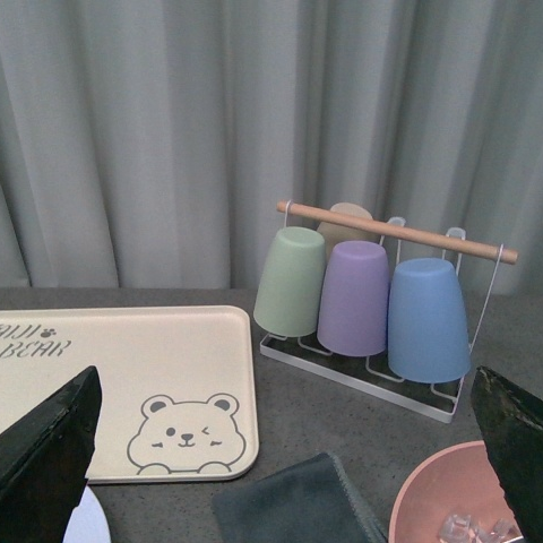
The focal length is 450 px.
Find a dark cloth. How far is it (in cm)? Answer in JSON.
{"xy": [296, 502], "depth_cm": 37.4}
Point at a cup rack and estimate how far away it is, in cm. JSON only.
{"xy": [362, 381], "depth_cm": 50.2}
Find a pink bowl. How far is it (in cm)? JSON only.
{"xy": [449, 498], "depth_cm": 32.7}
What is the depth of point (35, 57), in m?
0.529
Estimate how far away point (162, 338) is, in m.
0.595
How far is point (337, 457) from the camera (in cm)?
40.0
